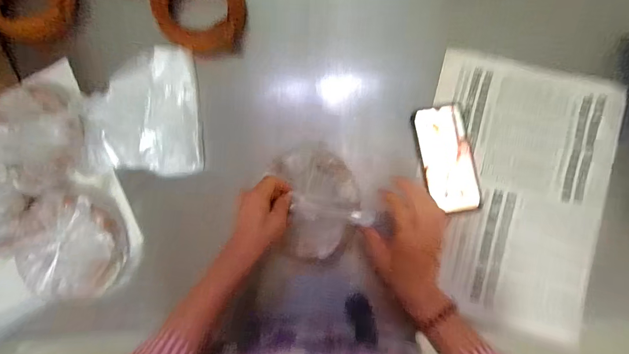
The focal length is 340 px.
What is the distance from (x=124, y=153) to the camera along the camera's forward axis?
537 mm

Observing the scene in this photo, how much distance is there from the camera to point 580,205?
20.92 inches

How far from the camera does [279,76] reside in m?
0.65

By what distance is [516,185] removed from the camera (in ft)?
1.76

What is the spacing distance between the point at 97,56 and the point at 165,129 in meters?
0.22

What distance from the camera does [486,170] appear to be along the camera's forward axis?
1.769 feet

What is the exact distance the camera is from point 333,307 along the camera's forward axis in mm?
517

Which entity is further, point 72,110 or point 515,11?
point 515,11

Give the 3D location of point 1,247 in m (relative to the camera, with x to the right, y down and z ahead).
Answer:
(-0.486, 0.110, 0.505)

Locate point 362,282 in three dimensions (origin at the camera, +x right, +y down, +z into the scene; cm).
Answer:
(7.2, 16.0, 52.4)

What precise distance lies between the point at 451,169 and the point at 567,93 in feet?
0.72

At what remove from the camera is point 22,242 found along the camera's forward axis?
49.8cm

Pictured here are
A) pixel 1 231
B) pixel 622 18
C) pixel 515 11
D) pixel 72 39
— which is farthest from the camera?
pixel 515 11

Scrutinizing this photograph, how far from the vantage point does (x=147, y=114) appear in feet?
1.82

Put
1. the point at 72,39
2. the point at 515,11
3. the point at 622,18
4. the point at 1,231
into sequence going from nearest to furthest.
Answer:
1. the point at 1,231
2. the point at 72,39
3. the point at 622,18
4. the point at 515,11

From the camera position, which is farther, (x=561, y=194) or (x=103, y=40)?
(x=103, y=40)

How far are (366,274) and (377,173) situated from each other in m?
0.16

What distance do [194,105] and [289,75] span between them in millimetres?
194

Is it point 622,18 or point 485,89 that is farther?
point 622,18

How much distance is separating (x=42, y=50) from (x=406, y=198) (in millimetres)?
682

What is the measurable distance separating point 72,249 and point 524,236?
2.232 ft

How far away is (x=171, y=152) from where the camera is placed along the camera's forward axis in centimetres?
54.6

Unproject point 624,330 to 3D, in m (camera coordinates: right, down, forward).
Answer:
(0.561, 0.278, 0.649)
